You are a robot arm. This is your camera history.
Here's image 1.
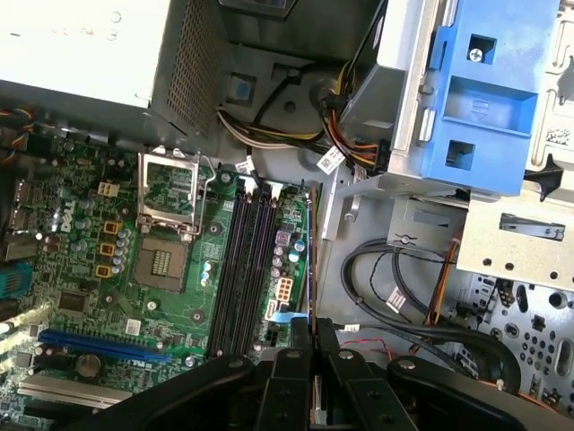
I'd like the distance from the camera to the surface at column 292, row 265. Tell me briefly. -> 29.7 centimetres.
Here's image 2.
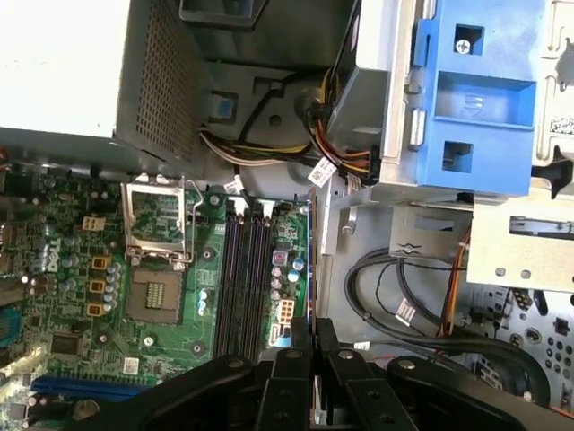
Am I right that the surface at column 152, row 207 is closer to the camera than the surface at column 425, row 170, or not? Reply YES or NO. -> NO
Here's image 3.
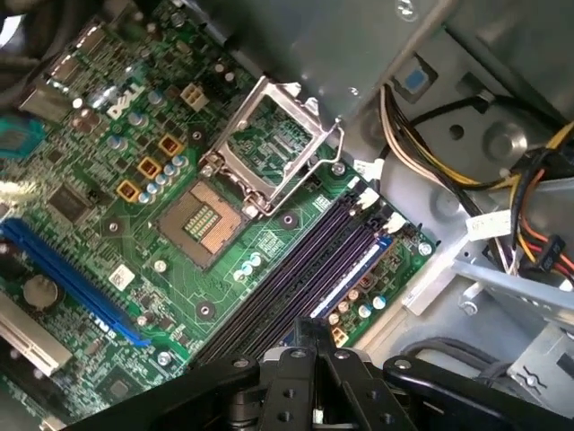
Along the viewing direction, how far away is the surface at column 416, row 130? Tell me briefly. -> 21.2 centimetres or so.
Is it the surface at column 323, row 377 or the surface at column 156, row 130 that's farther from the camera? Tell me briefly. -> The surface at column 156, row 130 is farther.
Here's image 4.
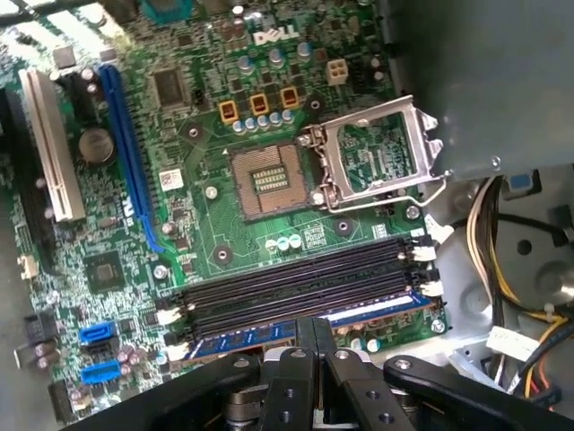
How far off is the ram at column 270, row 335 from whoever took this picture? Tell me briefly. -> Maybe 19.6 centimetres.
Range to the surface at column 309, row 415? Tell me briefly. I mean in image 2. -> I'd estimate 8.0 centimetres.
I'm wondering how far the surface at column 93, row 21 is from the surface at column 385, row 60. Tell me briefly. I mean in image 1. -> Approximately 12.5 centimetres.
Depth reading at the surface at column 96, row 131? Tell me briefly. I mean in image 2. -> Roughly 13.9 centimetres.
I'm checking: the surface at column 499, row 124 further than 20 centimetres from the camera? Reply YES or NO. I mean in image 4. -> NO
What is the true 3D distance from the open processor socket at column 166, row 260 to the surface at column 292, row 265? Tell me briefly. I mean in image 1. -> ~10.5 centimetres
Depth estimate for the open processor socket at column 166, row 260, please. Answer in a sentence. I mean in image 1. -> The camera is 29.6 centimetres from the open processor socket at column 166, row 260.
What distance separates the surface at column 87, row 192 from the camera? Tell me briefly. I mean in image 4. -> Roughly 21.3 centimetres from the viewpoint.
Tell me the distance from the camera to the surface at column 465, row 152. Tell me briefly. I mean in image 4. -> Maybe 17.1 centimetres.
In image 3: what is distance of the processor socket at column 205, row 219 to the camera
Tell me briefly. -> It's roughly 21.5 centimetres from the lens.
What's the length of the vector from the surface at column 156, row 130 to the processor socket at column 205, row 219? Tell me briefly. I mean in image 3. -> That's roughly 6.2 centimetres.
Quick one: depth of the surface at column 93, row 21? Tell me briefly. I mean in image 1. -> Estimated at 15.0 centimetres.
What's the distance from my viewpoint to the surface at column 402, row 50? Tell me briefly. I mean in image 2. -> 13.4 centimetres from the camera.
